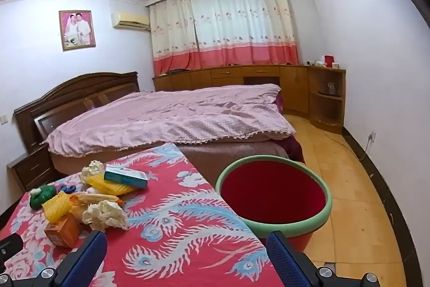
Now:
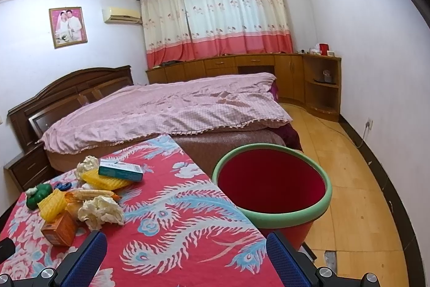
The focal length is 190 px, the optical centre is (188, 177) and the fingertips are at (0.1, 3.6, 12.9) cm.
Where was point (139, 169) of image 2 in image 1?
[144, 176]
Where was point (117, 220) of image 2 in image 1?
[121, 225]
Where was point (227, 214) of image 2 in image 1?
[229, 223]
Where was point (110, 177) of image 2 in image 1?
[116, 182]
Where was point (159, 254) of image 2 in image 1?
[161, 259]
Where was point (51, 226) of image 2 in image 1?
[55, 228]
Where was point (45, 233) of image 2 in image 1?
[49, 234]
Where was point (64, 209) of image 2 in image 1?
[68, 211]
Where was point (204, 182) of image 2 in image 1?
[207, 191]
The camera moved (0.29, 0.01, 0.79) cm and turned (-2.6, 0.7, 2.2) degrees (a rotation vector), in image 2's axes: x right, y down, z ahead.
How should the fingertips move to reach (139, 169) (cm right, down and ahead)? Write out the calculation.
In image 1: (144, 176)
Lens distortion: small
Corrected for the turn = (144, 176) rotated by (2.6, -0.7, -2.2) degrees = (141, 169)
Shift in x = 141 - 139 = 2 px, too small to triangulate
Estimated depth ~ 37.5 cm
Right of the camera ~ -9.8 cm
Down from the camera ~ -1.5 cm
From the fingertips = (right, down, depth) - fingertips = (-9.8, -1.5, 37.5) - (0.1, 3.6, 12.9) = (-9.9, -5.1, 24.6) cm
Would the fingertips close on that exact spot? no
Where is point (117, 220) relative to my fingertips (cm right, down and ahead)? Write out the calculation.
In image 1: (121, 225)
Lens distortion: small
Corrected for the turn = (121, 225) rotated by (2.6, -0.7, -2.2) degrees = (121, 219)
Shift in x = 121 - 117 = 4 px, too small to triangulate
Estimated depth ~ 27.2 cm
Right of the camera ~ -10.8 cm
Down from the camera ~ 6.7 cm
From the fingertips = (right, down, depth) - fingertips = (-10.8, 6.7, 27.2) - (0.1, 3.6, 12.9) = (-10.9, 3.1, 14.3) cm
Would the fingertips close on that exact spot? no
